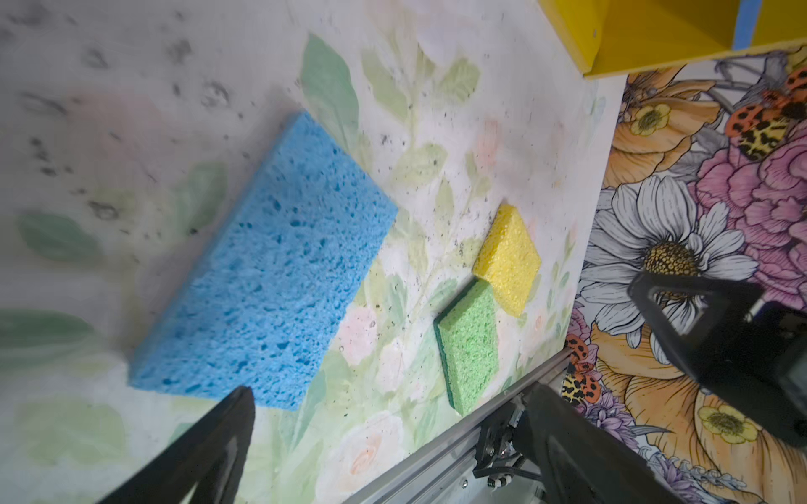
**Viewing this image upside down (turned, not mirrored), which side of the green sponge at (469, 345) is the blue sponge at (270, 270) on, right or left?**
right

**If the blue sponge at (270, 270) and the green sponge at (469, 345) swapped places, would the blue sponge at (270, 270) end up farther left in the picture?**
no

